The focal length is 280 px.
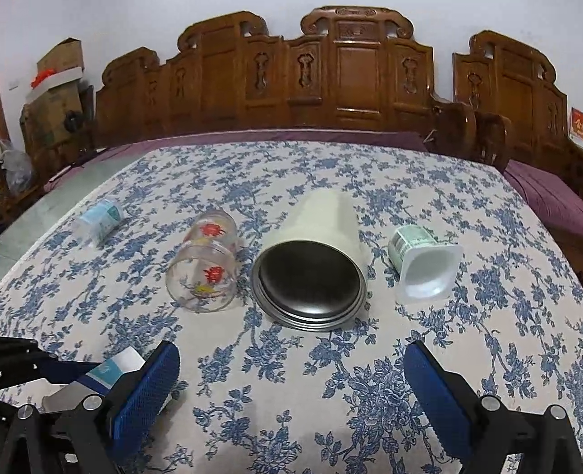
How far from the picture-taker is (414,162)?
1.809ft

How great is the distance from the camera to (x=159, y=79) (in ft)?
4.39

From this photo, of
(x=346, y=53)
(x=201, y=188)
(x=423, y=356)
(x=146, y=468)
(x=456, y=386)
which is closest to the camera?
(x=456, y=386)

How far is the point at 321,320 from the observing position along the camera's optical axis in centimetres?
22.7

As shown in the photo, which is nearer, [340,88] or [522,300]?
[522,300]

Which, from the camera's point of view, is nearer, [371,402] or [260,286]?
[371,402]

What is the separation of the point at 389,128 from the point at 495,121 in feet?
1.92

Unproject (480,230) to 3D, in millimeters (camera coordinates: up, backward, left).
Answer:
(17, -341, -277)

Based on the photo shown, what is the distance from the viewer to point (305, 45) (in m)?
1.11

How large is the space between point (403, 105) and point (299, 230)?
1.19 meters

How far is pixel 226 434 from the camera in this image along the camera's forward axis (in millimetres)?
156

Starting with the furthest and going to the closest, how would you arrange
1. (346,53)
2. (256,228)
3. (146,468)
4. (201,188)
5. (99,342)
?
1. (346,53)
2. (201,188)
3. (256,228)
4. (99,342)
5. (146,468)

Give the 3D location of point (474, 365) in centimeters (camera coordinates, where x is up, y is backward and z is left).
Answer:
(-10.5, -18.2, -15.9)

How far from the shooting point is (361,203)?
1.335ft

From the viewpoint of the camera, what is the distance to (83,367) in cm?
14.8

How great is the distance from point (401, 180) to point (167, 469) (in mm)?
523

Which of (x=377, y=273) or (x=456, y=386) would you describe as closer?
(x=456, y=386)

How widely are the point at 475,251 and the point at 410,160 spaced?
316mm

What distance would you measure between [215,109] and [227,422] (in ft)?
4.85

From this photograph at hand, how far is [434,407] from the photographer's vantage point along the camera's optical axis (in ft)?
0.24

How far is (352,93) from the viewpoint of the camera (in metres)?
1.14

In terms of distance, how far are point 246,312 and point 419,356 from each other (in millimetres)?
184

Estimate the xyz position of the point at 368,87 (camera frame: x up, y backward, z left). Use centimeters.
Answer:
(69.7, -111.2, -34.9)
